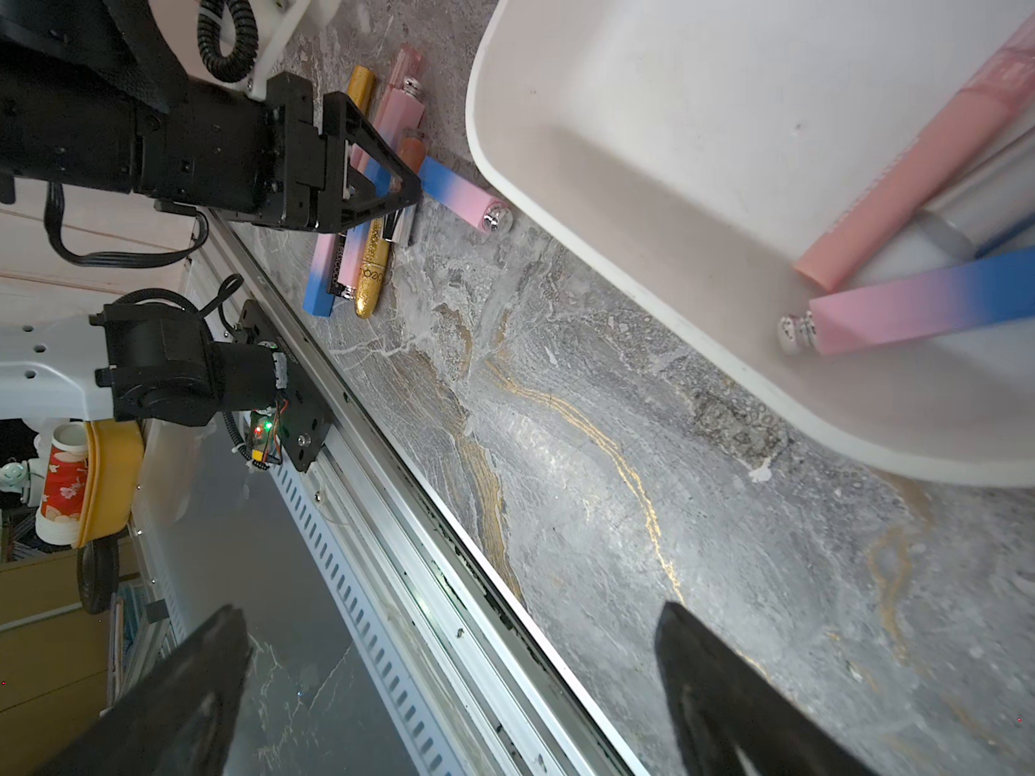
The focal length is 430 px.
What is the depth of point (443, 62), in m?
0.313
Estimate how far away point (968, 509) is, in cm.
15.0
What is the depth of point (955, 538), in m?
0.152
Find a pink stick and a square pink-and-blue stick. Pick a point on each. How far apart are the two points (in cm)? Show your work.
Pink stick: pixel (907, 174), depth ~ 14.7 cm
Square pink-and-blue stick: pixel (959, 299), depth ~ 13.8 cm
Difference in the image plane ~ 4.2 cm
Depth difference = 14.7 - 13.8 = 0.9 cm
Total distance = sqrt(difference in the image plane**2 + depth difference**2) = sqrt(4.2**2 + 0.9**2) = 4.3 cm
